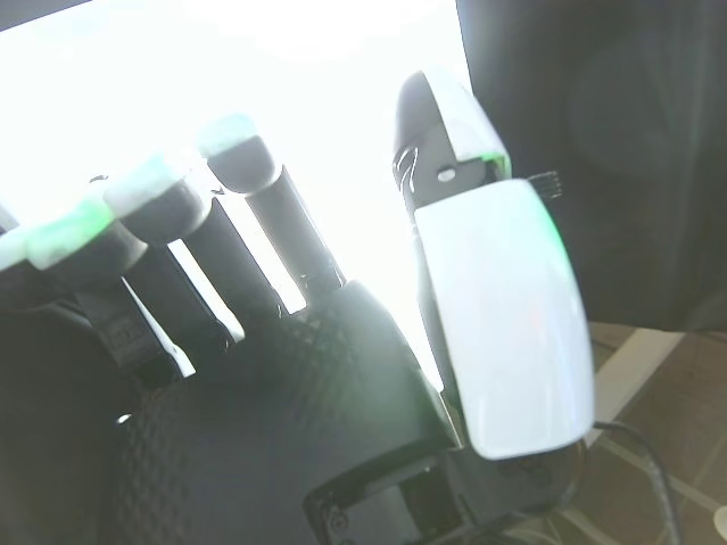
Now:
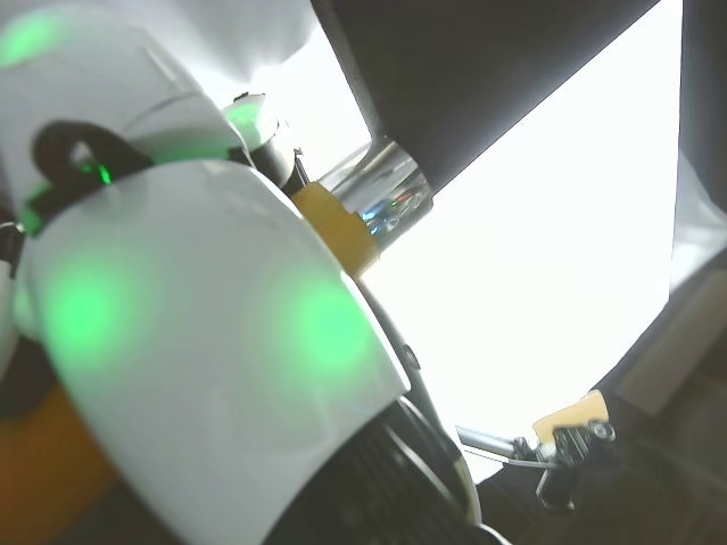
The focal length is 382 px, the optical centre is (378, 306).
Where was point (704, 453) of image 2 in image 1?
[619, 529]
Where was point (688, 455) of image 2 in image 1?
[605, 530]
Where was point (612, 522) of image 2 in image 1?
out of view
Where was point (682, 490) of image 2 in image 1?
out of view
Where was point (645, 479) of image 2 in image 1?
out of view
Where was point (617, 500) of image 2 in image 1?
out of view
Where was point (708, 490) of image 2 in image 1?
out of view
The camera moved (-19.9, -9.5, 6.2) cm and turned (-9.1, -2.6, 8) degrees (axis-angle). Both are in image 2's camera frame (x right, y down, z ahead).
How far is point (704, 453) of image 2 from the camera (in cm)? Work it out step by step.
In image 1: (619, 529)
Lens distortion: too large to triangulate
Depth ~ 162.3 cm
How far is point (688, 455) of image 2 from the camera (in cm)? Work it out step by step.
In image 1: (605, 530)
Lens distortion: too large to triangulate
Depth ~ 164.8 cm
